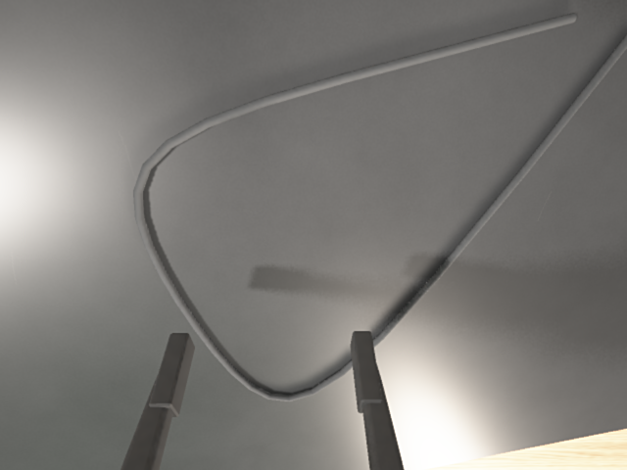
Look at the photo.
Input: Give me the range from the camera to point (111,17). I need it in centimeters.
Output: 10.4
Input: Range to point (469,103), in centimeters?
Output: 13.0
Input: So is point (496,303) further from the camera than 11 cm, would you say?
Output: Yes
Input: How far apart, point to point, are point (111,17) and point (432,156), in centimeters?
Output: 11.8
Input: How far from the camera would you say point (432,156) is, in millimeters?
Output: 136
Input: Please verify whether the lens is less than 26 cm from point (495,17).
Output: Yes
